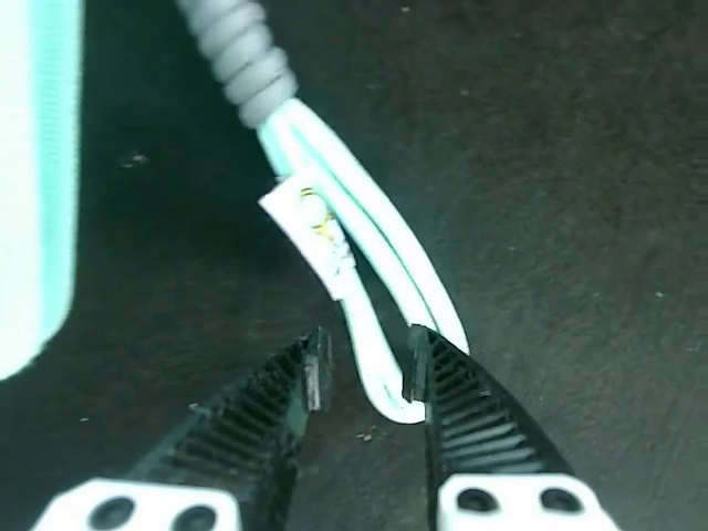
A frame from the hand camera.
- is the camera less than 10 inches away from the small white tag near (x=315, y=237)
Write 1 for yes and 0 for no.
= 1
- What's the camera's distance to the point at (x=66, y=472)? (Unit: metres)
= 0.166
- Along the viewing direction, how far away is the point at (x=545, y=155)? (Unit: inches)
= 5.6
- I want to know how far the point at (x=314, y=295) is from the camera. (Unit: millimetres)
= 153
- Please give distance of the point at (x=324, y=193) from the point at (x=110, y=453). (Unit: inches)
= 4.4
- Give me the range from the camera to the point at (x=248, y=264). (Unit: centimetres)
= 14.8
